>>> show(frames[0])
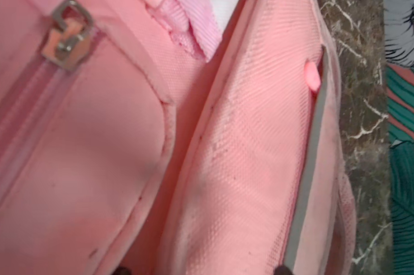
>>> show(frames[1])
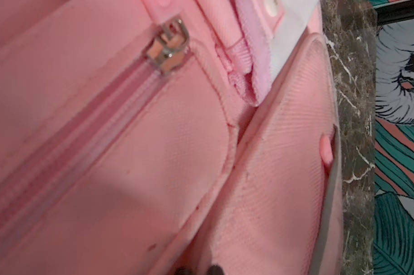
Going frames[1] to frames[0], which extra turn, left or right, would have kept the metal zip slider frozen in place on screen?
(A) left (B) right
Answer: A
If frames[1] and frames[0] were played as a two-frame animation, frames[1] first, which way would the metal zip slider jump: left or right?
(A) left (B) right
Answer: A
